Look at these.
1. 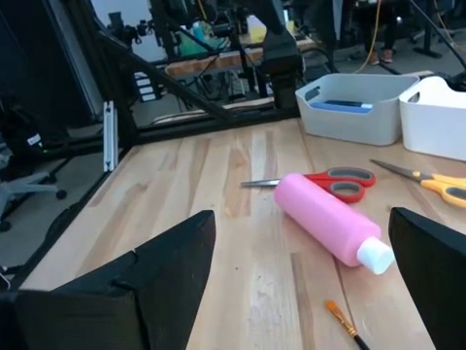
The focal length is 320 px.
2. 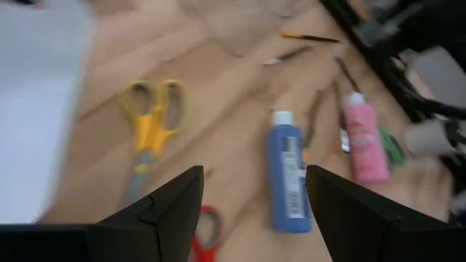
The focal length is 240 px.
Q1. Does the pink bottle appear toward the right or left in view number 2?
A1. right

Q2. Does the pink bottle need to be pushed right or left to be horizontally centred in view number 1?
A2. left

